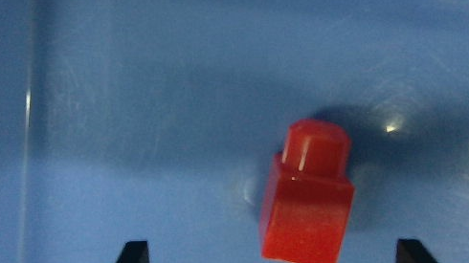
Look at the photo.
**Question:** Check whether the red block sits less than 7 cm away from the jaw tips.
**Answer:** Yes.

